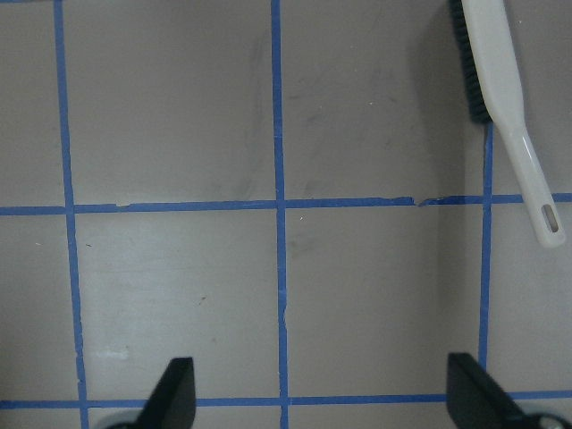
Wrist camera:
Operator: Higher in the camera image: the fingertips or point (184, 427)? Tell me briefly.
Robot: The fingertips are higher in the camera image.
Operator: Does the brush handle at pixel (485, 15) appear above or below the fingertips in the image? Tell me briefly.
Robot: In the image, the brush handle at pixel (485, 15) is above the fingertips.
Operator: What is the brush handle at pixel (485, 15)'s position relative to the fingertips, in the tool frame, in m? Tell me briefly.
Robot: 0.183 m to the right, 0.231 m up and 0.268 m forward.
